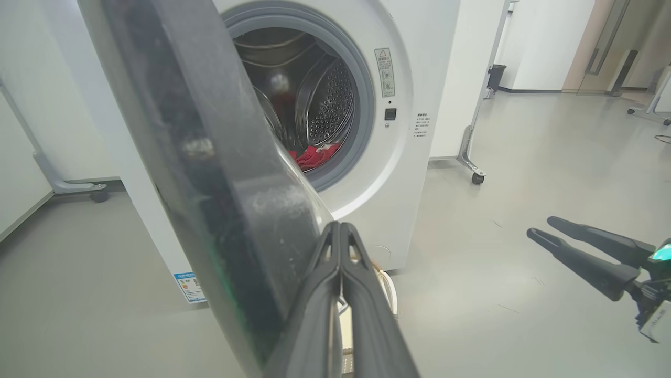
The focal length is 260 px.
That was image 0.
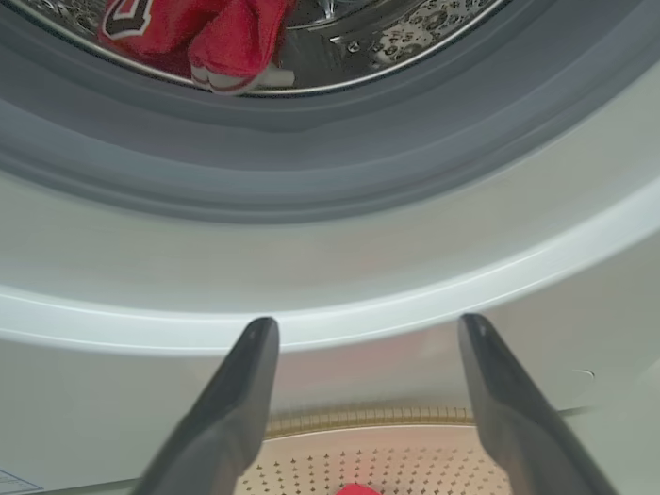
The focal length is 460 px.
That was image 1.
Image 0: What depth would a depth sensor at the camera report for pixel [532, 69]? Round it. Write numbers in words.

Two hundred sixty-three centimetres

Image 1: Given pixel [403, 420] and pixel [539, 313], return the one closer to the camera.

Pixel [539, 313]

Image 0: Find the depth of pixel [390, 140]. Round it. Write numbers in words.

Forty-eight centimetres

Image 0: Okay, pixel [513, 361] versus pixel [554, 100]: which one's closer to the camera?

Pixel [513, 361]

